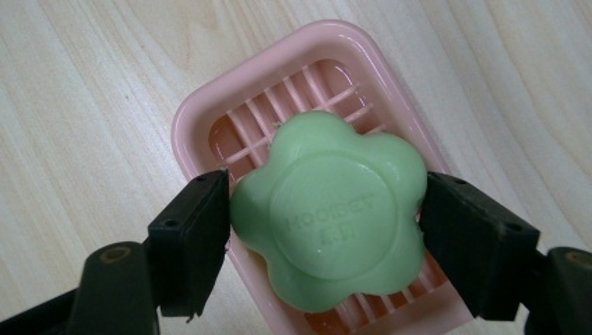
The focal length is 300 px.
[request] Need depth of the green flower-shaped soap from the camera.
[reply] 9.1 centimeters
[request] Need depth of the pink soap dish from the camera.
[reply] 12.2 centimeters
[request] For the green flower-shaped soap, is its width over 2.3 centimeters? (Y/N)
[reply] Y
[request] Report the point-to-point distance between the green flower-shaped soap at x=323, y=205 and the pink soap dish at x=323, y=71.
[reply] 5.9 centimeters
